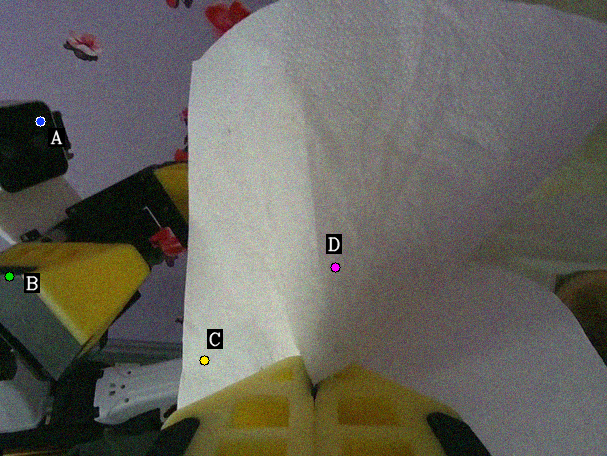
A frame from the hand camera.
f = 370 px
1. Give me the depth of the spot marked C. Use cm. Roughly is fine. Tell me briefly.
The depth is 13 centimeters.
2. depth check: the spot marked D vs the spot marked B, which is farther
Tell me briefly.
I'd go with the spot marked B.
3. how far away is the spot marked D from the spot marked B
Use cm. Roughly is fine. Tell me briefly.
Around 13 centimeters, point to point.
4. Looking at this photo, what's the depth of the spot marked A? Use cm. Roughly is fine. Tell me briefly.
It's about 20 centimeters away.
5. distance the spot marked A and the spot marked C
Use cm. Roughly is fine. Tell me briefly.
I get 17 centimeters.
